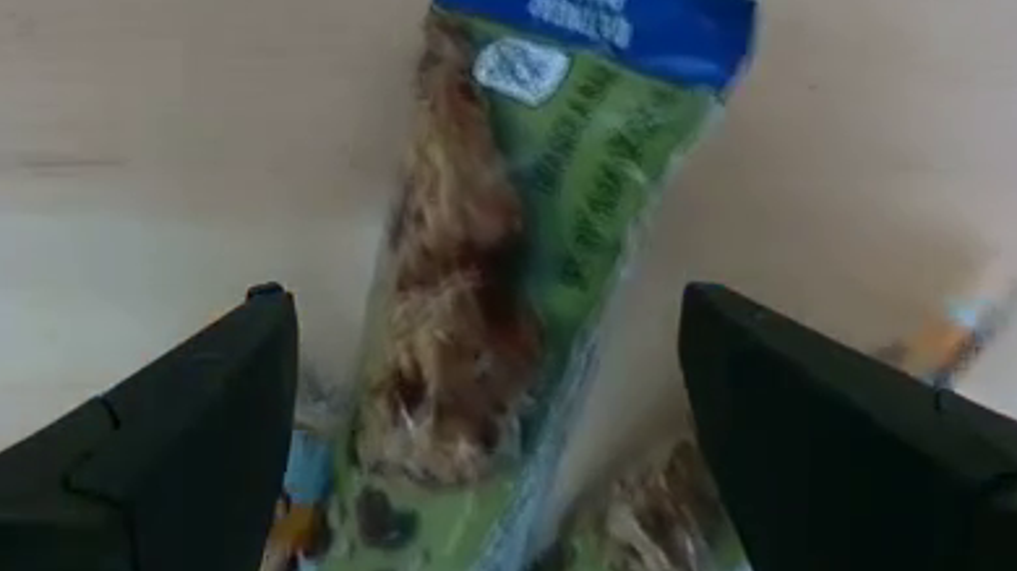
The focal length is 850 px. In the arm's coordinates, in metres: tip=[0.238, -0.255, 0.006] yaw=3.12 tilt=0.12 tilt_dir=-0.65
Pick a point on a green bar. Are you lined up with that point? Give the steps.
Green bar: pixel (512, 243)
Going straight down, the gripper lands at: (509, 327)
Gap right in the image ≈ 0.000 m
Gap up in the image ≈ 0.016 m
Image right, in the arm's axes = (cos(yaw), sin(yaw)) = (cos(3.12), sin(3.12)) = (-1.000, 0.022)
Image up, in the arm's axes = (-sin(yaw), cos(yaw)) = (-0.022, -1.000)
Move = gap right · image right + gap up · image up = 0.000 · (-1.000, 0.022) + 0.016 · (-0.022, -1.000) = (0.000, -0.016) m
Target = tip + move = (0.238, -0.255) + (0.000, -0.016) = (0.238, -0.271) m
Length of the move = √(0.000² + (-0.016)²) = 0.016 m
Lined up (within 0.02 m)? 0.016 < 0.02, so yes
